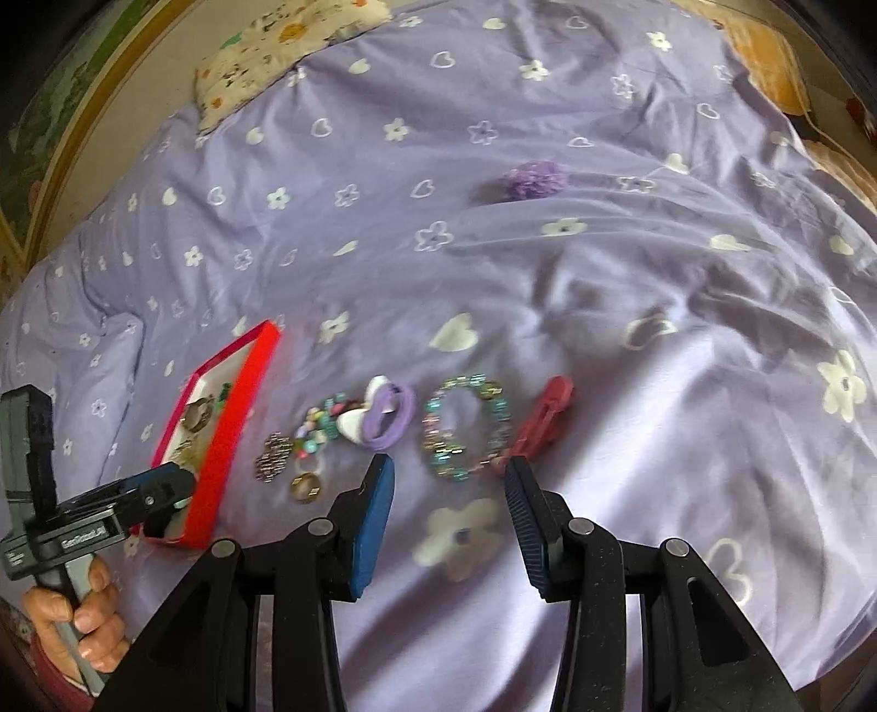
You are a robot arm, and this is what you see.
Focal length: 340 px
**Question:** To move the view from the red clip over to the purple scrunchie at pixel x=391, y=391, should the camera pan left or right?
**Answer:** Left.

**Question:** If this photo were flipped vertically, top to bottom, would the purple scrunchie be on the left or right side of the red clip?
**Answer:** Left.

